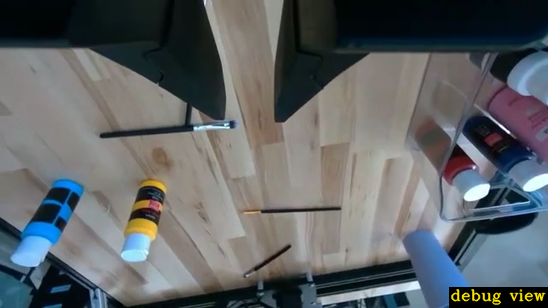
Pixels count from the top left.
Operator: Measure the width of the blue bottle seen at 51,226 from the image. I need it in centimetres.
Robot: 3.5
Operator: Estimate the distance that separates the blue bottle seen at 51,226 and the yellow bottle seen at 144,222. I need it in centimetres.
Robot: 9.9
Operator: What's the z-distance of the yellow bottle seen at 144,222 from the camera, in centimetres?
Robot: 31.6
